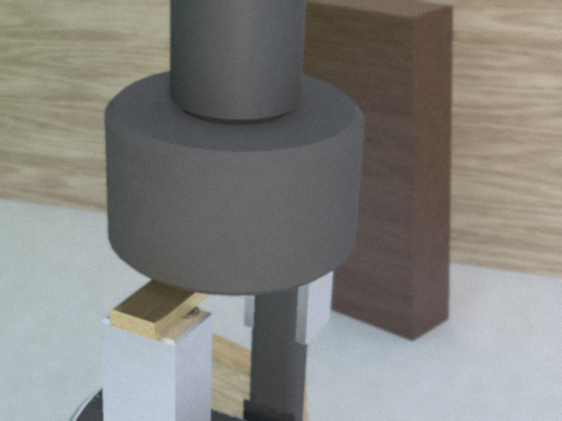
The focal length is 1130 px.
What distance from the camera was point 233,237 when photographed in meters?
0.330

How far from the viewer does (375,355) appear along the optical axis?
2486mm

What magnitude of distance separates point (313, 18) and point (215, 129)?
7.013 ft

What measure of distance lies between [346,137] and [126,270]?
8.696ft

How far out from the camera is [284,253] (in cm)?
33.7

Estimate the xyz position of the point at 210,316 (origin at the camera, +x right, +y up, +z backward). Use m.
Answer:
(-0.022, -0.032, -0.345)

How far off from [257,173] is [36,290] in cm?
262.1

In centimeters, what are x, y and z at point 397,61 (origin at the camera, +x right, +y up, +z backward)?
(23.7, 30.3, -231.2)

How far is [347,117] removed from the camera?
35.0 centimetres

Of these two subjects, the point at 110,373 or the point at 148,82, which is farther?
the point at 148,82

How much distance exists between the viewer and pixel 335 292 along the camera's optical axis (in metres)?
2.658

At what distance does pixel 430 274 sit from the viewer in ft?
8.257

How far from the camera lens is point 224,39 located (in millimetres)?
326

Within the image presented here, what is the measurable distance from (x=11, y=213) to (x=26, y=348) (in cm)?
85.3

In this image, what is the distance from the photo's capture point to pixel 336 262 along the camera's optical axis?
0.354m

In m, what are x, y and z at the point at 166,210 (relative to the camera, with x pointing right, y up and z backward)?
(-0.033, 0.000, -0.331)

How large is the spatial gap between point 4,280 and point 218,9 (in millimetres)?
2708

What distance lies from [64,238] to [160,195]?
113.85 inches

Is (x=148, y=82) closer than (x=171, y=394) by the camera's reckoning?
No

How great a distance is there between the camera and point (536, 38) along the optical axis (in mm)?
2601
